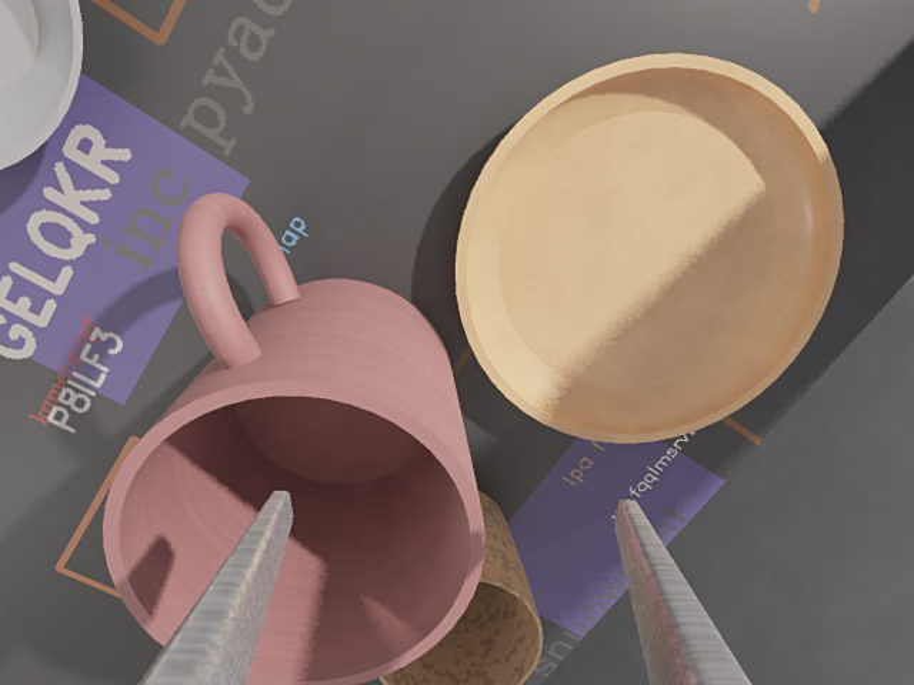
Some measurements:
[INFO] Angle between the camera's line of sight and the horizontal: 70°
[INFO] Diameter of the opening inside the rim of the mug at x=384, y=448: 84 millimeters
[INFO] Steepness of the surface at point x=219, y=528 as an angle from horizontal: 89°
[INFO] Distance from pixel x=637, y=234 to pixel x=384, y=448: 128 millimeters
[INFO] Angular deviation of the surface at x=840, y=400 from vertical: 0°
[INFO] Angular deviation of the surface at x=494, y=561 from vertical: 2°
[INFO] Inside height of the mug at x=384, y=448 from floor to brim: 93 millimeters
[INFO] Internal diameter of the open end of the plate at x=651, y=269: 132 millimeters
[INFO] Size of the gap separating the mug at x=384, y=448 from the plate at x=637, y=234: 10 millimeters
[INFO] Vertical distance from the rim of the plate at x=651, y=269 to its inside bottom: 13 millimeters
